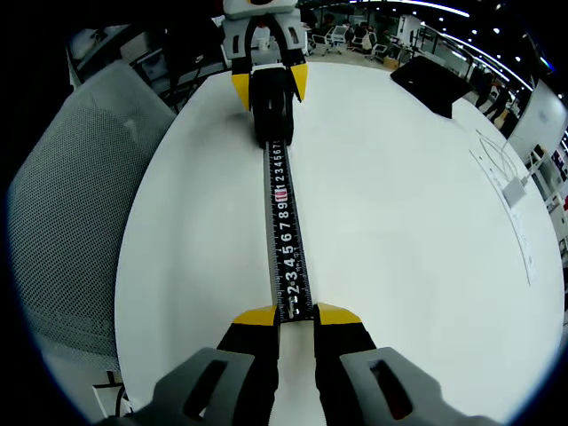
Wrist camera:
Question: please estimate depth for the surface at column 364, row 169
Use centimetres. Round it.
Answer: 19 centimetres

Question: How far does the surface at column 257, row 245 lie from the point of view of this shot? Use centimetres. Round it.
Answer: 15 centimetres

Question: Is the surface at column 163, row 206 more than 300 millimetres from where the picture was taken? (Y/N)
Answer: N

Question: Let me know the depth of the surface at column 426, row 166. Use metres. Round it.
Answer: 0.20 metres

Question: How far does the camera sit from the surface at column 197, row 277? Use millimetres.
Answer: 137 millimetres

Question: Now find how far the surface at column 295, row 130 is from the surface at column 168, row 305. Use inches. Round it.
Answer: 10 inches

